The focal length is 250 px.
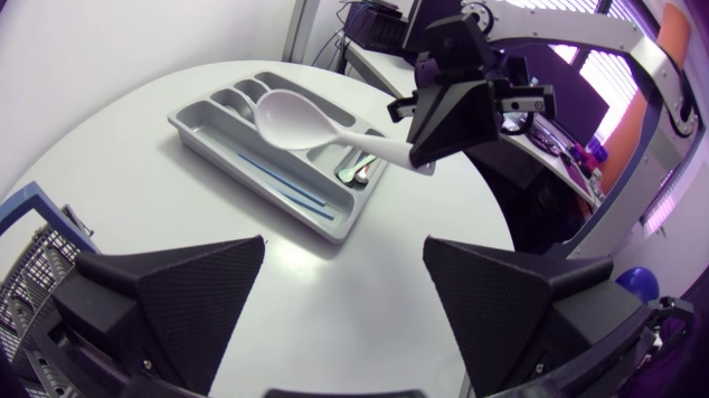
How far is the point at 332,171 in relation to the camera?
1.289ft

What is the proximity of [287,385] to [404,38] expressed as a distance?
111.9cm

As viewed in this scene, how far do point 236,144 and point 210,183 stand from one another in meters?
0.097

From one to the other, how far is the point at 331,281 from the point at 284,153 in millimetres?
206

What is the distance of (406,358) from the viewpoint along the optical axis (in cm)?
27.7

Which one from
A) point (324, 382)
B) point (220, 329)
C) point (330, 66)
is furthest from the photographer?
point (330, 66)

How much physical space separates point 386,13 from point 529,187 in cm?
168.0

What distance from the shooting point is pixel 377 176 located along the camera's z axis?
43.6 centimetres

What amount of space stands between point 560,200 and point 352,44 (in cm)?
169.4

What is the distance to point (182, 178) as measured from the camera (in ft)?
1.098

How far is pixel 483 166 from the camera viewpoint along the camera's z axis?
83.38 inches

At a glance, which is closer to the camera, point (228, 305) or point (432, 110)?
point (228, 305)

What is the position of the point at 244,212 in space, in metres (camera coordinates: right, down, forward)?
(-0.157, 0.022, 0.339)

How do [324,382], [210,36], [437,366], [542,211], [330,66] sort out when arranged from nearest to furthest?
[324,382] → [437,366] → [210,36] → [330,66] → [542,211]

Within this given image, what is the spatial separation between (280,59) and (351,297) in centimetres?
110.4

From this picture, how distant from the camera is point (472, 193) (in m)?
0.552

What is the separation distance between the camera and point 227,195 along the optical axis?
1.140ft

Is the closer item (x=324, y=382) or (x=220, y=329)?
(x=220, y=329)

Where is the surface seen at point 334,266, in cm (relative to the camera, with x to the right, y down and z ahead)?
(-2.6, 9.2, 33.5)

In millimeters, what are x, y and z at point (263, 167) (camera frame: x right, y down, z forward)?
(-151, -52, 399)

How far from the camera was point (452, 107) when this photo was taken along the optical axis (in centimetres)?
15.3

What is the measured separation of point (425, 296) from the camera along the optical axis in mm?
346

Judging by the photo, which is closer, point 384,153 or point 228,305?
point 228,305
